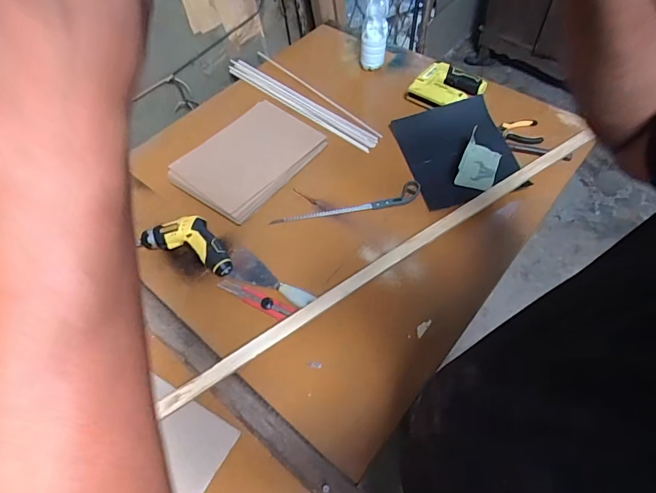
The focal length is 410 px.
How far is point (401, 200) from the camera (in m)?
0.866
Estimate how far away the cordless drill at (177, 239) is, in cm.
80.7
